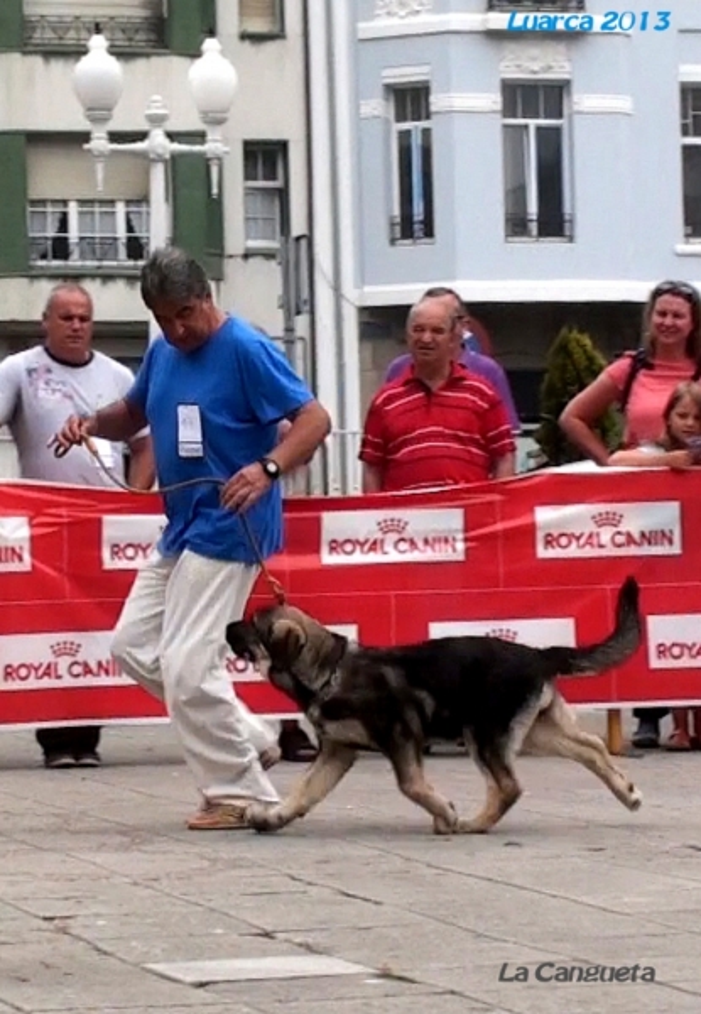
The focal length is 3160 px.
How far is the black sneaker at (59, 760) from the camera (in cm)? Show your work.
Edges: (43, 761), (76, 760)
True size across the view ~ 13.6 cm
Size in the image = sqrt((76 - 43)**2 + (761 - 760)**2) = 33 px
Distance = focal length * true size / size in the image = 3160 * 13.6 / 33 = 1302.3 cm
